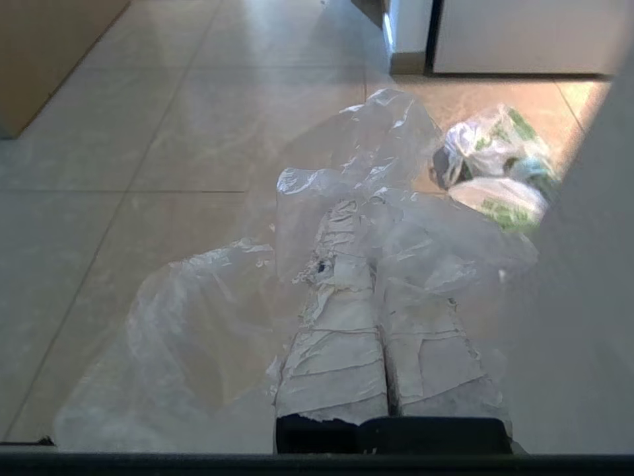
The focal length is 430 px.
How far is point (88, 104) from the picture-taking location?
135.6cm

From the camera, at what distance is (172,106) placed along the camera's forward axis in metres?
1.333

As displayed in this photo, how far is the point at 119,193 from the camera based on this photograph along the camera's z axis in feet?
3.547

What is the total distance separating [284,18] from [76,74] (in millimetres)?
805

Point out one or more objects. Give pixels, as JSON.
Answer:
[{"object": "trash bag", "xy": [203, 330]}]

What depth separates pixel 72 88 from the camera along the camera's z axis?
4.677 feet

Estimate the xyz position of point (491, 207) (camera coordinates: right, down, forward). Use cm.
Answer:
(33.5, -5.9, 81.0)

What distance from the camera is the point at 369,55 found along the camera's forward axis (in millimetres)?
1500

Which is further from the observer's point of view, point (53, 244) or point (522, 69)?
point (522, 69)

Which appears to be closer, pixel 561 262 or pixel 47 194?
pixel 561 262

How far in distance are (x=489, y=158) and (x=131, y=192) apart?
869mm

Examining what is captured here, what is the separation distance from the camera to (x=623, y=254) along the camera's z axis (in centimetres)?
15.8

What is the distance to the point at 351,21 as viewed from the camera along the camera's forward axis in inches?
66.29

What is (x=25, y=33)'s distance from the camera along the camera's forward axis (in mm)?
1276

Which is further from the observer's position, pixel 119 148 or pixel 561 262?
pixel 119 148

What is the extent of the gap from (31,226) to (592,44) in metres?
1.631

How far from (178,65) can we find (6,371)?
1.107 metres

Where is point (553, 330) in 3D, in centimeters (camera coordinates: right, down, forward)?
(12.2, 4.8, 21.4)
